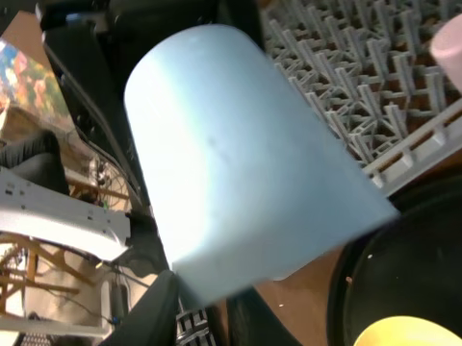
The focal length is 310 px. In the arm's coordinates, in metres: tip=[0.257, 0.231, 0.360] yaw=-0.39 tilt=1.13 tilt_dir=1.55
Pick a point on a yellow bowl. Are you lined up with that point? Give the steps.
Yellow bowl: pixel (399, 331)
Where the gripper would land, going straight down: below the picture
Gap right in the picture ≈ 0.007 m
Gap up in the picture ≈ 0.016 m
Picture right, in the arm's axes = (cos(yaw), sin(yaw)) = (cos(-0.39), sin(-0.39)) = (0.925, -0.380)
Picture up, in the arm's axes = (-sin(yaw), cos(yaw)) = (0.380, 0.925)
Move = gap right · picture right + gap up · picture up = 0.007 · (0.925, -0.380) + 0.016 · (0.380, 0.925) = (0.013, 0.012) m
Goal = tip + move = (0.257, 0.231) + (0.013, 0.012) = (0.270, 0.243) m
Distance to move = √(0.013² + 0.012²) = 0.018 m
Lined up (within 0.02 m)? 0.018 < 0.02, so yes
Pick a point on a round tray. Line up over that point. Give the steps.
Round tray: pixel (425, 269)
Where the gripper would land, going straight down: below the picture
Gap right in the picture ≈ 0.049 m
Gap up in the picture ≈ 0.081 m
Picture right, in the arm's axes = (cos(yaw), sin(yaw)) = (cos(-0.39), sin(-0.39)) = (0.925, -0.380)
Picture up, in the arm's axes = (-sin(yaw), cos(yaw)) = (0.380, 0.925)
Move = gap right · picture right + gap up · picture up = 0.049 · (0.925, -0.380) + 0.081 · (0.380, 0.925) = (0.076, 0.056) m
Goal = tip + move = (0.257, 0.231) + (0.076, 0.056) = (0.333, 0.287) m
Distance to move = √(0.076² + 0.056²) = 0.094 m
Lined up already (within 0.02 m)? 0.094 ≥ 0.02, so no
